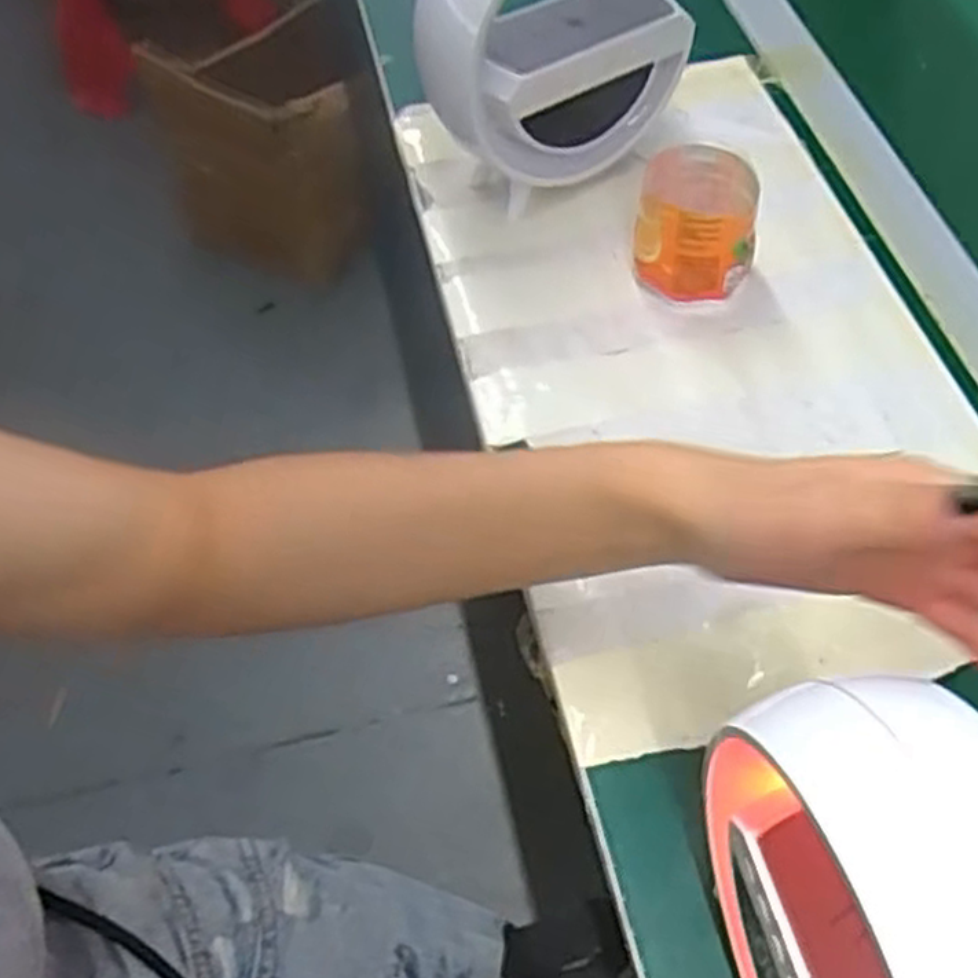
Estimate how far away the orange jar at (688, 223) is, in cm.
55.4
